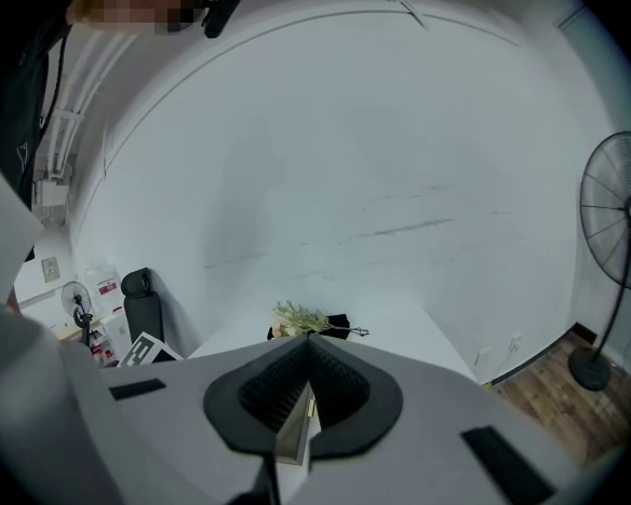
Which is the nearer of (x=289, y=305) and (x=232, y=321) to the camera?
(x=289, y=305)

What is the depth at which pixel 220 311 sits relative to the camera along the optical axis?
68.8cm

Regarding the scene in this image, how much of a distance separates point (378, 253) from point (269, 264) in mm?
396

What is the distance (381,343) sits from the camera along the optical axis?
1.436ft

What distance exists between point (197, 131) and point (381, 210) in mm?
866

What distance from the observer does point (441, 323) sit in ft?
1.759

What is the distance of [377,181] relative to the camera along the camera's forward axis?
49.1 centimetres

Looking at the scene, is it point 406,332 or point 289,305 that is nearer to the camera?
point 406,332

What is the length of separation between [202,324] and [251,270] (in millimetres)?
494

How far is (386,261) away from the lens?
1.751 feet

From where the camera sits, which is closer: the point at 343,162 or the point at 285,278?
the point at 343,162

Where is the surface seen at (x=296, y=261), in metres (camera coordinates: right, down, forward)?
(-0.068, 0.033, 0.583)

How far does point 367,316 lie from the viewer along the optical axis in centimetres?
57.4

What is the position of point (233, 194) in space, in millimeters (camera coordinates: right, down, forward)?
(-315, -227, 574)

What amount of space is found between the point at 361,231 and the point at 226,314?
2.294 ft

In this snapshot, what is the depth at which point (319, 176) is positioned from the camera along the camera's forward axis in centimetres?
51.6

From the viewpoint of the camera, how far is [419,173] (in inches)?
18.19

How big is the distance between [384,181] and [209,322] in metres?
1.008

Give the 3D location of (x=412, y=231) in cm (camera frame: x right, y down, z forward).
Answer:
(32.2, -7.1, 50.2)

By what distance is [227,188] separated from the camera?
573 mm

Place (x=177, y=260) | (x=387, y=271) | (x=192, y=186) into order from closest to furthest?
(x=387, y=271) → (x=192, y=186) → (x=177, y=260)

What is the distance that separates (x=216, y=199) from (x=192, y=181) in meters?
0.174

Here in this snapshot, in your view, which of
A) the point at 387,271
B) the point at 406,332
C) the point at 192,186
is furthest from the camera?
the point at 192,186
